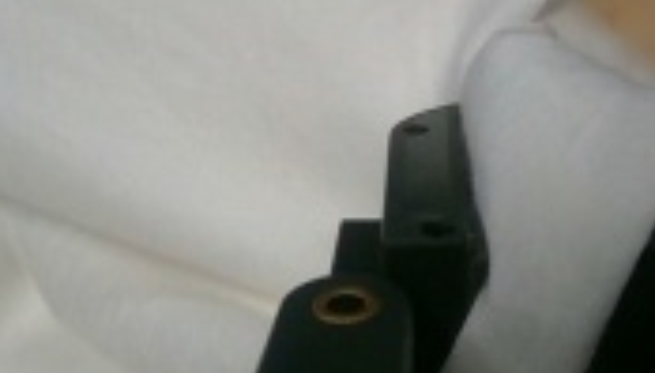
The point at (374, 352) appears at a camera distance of 2.6 inches.
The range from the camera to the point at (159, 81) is 6.6 inches.
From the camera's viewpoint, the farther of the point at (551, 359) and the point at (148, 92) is the point at (148, 92).
